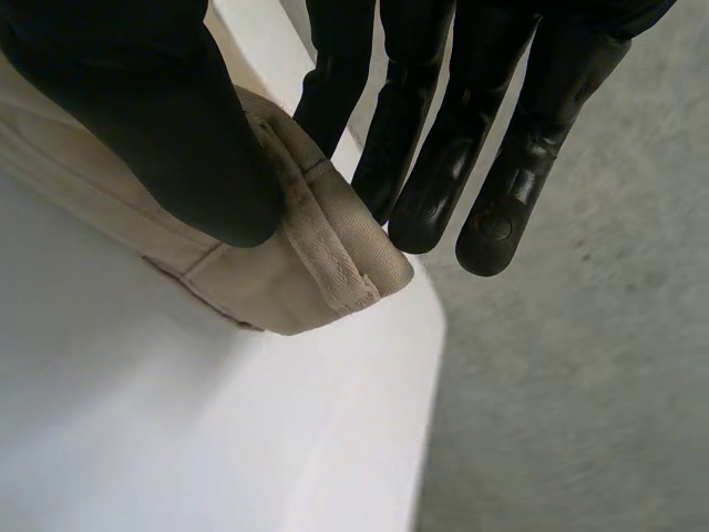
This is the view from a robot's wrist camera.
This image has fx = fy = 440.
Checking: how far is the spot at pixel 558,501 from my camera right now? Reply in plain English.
Looks like 756 mm.
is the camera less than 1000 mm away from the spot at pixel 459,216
yes
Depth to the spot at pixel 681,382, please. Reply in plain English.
Its depth is about 609 mm.
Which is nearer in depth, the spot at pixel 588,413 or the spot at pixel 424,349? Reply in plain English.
The spot at pixel 424,349 is nearer the lens.
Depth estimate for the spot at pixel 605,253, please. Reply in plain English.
I'd say 578 mm.
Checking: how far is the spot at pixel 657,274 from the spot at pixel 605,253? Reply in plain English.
~69 mm
